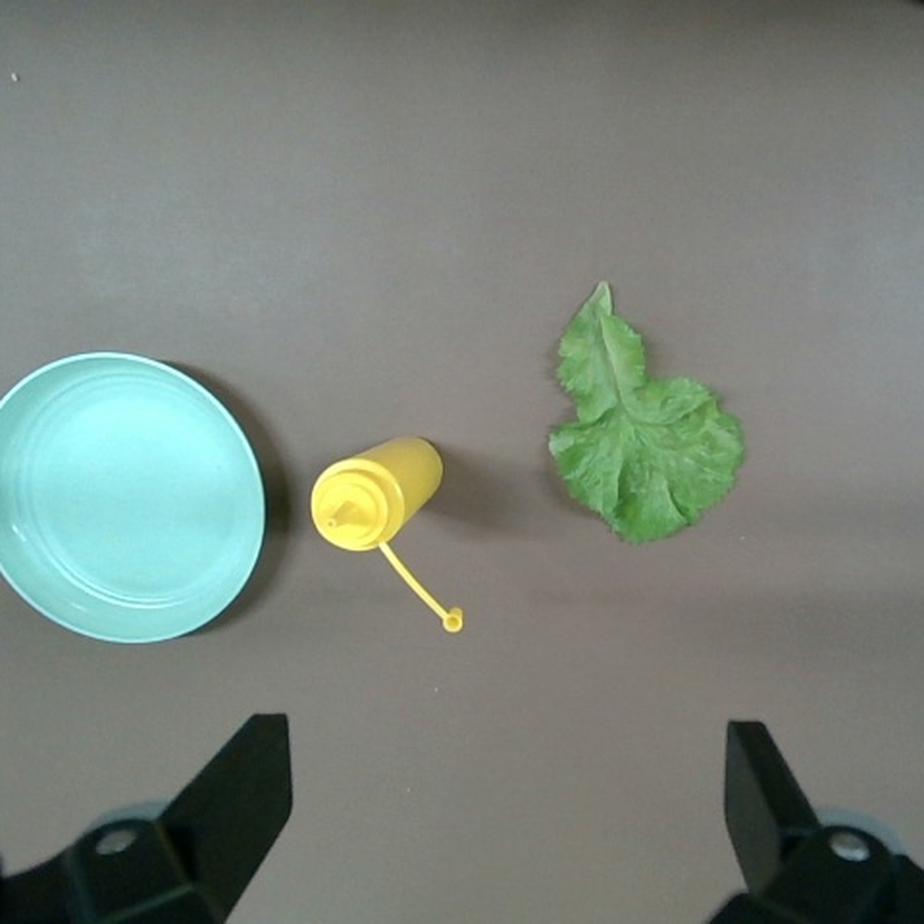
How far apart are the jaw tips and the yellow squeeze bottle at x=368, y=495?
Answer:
Looks like 8.8 inches.
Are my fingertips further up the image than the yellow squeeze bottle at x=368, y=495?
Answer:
No.
